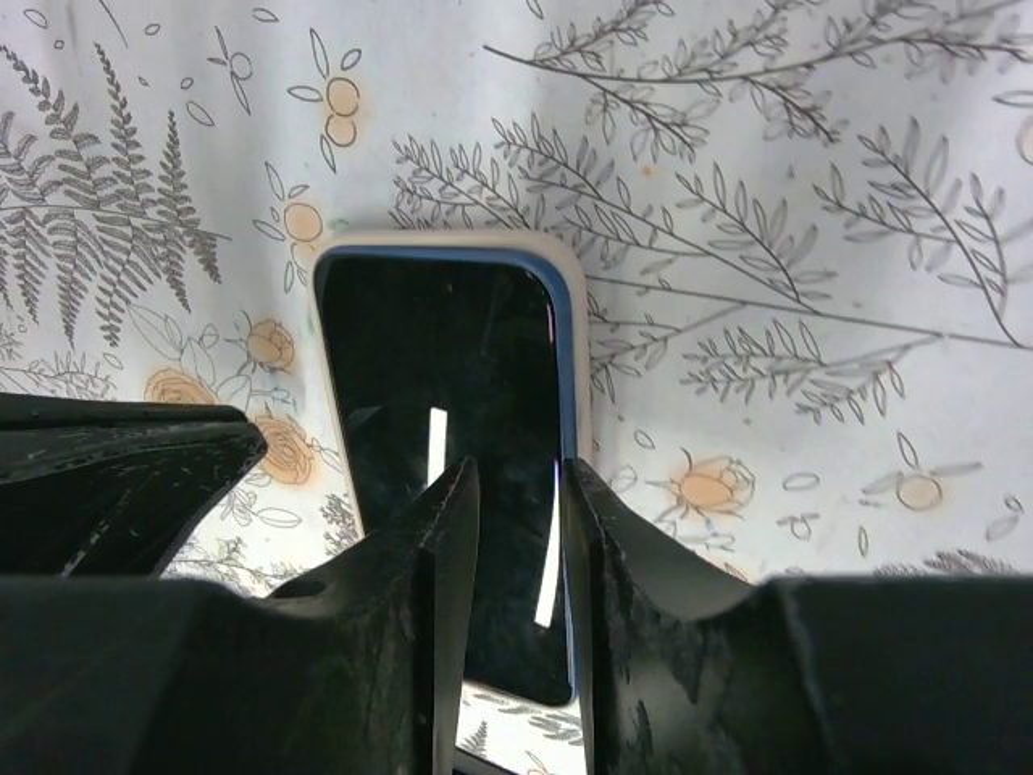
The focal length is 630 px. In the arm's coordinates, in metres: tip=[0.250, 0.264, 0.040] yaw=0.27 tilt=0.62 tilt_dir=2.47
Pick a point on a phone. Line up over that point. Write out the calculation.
Phone: at (457, 331)
Going straight down, the gripper lands at: (537, 450)
Gap right in the picture ≈ -0.021 m
Gap up in the picture ≈ 0.030 m
Picture right, in the arm's axes = (cos(yaw), sin(yaw)) = (cos(0.27), sin(0.27)) = (0.964, 0.267)
Picture up, in the arm's axes = (-sin(yaw), cos(yaw)) = (-0.267, 0.964)
Move = gap right * picture right + gap up * picture up = -0.021 * (0.964, 0.267) + 0.030 * (-0.267, 0.964) = (-0.028, 0.023) m
Target = tip + move = (0.250, 0.264) + (-0.028, 0.023) = (0.222, 0.287) m
Distance to move = sqrt((-0.028)^2 + 0.023^2) = 0.036 m
Lined up to begin with (within 0.02 m)? 0.036 >= 0.02, so no
